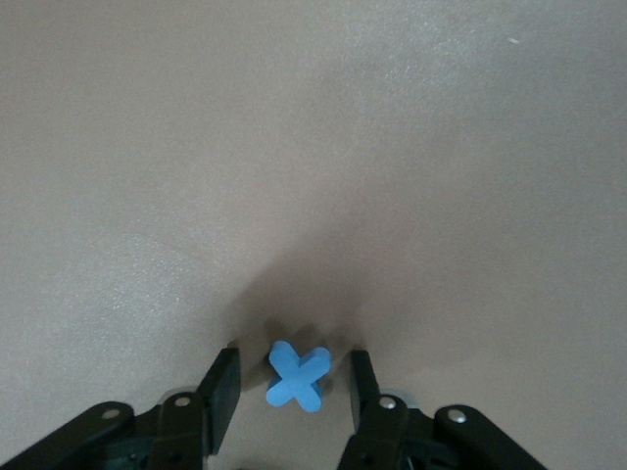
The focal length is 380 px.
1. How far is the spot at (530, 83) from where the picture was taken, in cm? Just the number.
14
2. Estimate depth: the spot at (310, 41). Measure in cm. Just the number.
14
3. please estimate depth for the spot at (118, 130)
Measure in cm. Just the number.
14
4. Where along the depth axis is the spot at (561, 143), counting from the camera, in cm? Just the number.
14
